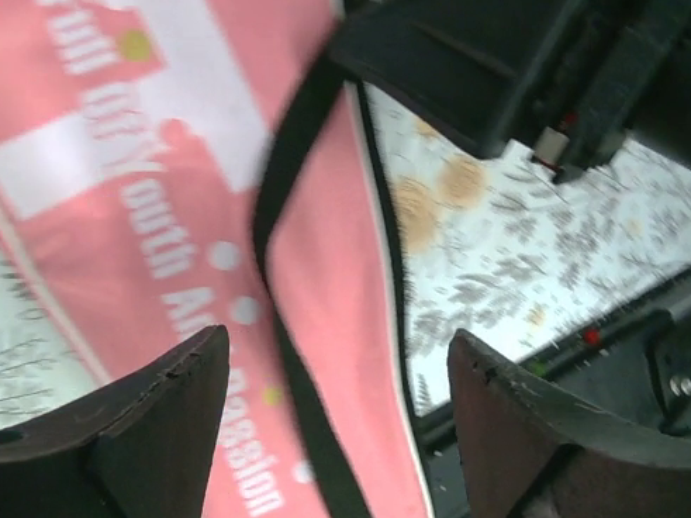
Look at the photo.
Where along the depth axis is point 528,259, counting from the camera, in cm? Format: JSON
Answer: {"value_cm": 33.0}
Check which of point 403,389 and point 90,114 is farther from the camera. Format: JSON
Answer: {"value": "point 403,389"}
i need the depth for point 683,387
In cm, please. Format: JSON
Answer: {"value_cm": 37.9}
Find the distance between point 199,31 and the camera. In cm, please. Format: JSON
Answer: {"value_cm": 21.3}
